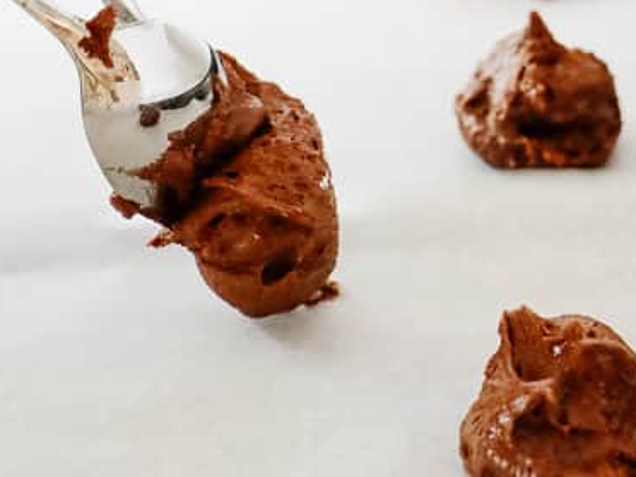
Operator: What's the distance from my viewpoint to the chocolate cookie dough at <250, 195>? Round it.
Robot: around 53 centimeters
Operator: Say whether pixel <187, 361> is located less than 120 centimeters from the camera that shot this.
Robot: yes
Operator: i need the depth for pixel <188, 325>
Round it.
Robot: around 53 centimeters
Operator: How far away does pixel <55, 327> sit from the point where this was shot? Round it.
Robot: around 53 centimeters
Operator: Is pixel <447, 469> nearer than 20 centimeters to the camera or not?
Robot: no
